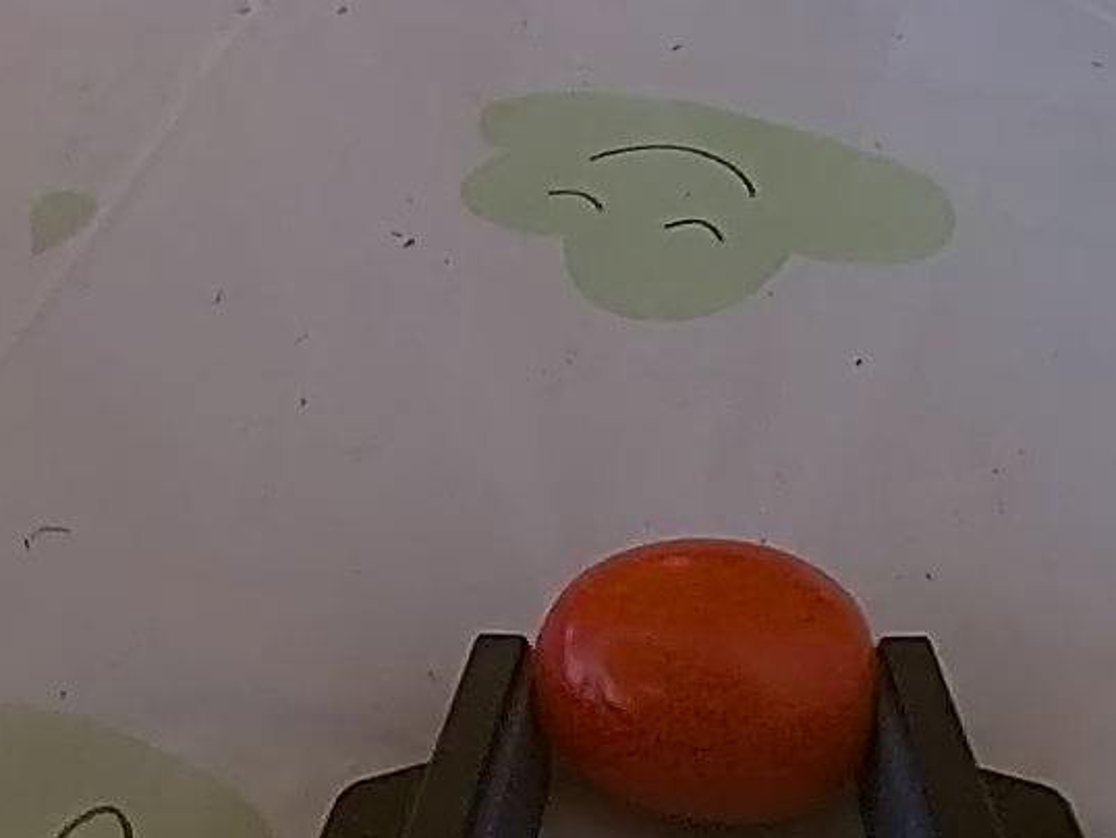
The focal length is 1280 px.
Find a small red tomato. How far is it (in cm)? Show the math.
Pixel: (698, 671)
Edge pixels: (536, 681), (874, 681)
Apparent size = 874 - 536 = 338 px
Physical size ~ 3.0 cm
Depth = focal length * physical size / apparent size = 1280 * 3.0 / 338 = 11.4 cm
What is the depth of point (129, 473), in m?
0.144
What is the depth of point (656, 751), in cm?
10.7
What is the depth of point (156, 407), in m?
0.152
